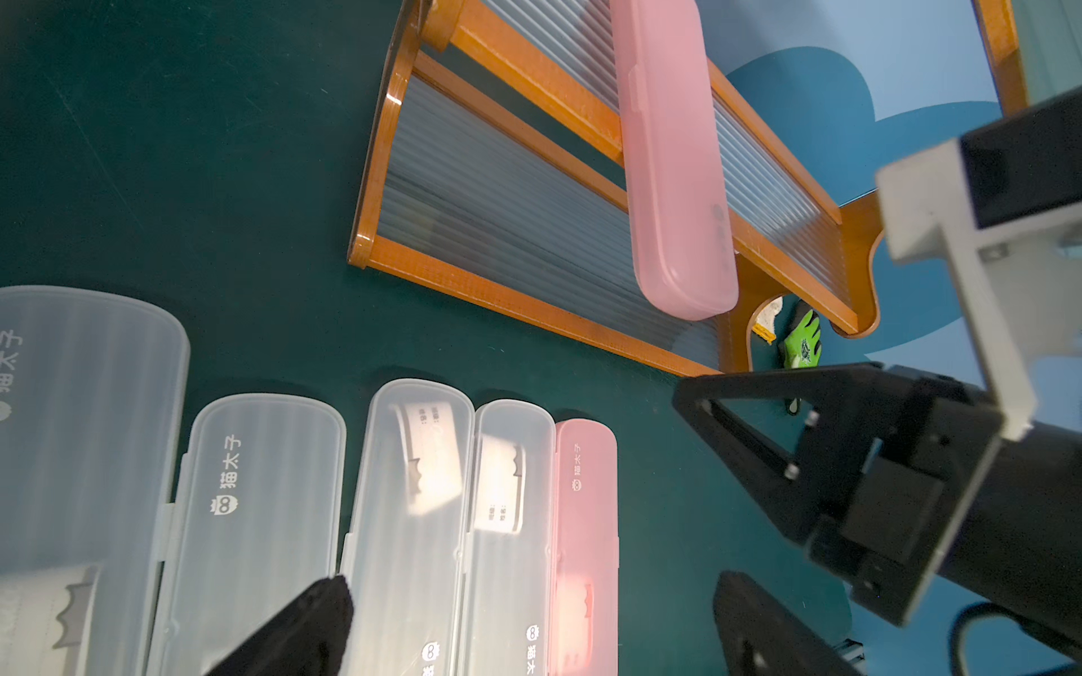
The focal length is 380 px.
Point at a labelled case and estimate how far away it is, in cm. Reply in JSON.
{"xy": [407, 524], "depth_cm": 24.2}
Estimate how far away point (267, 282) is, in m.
0.232
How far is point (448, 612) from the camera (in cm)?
24.7
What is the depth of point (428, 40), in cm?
16.1
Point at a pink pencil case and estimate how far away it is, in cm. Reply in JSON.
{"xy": [682, 231], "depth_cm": 18.1}
